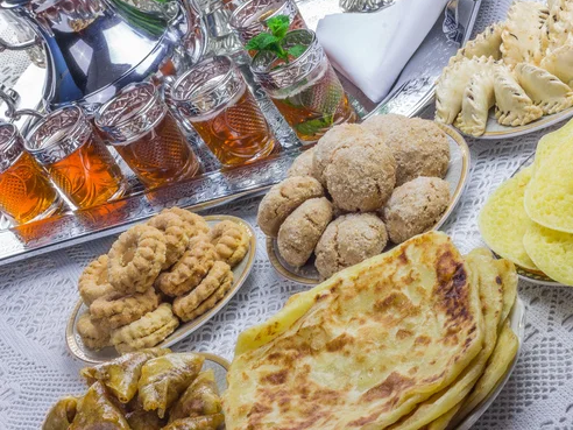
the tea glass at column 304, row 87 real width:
6 cm
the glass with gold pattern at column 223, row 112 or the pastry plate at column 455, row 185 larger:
the pastry plate
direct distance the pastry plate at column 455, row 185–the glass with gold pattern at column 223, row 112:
22 cm
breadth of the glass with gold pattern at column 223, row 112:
6 cm
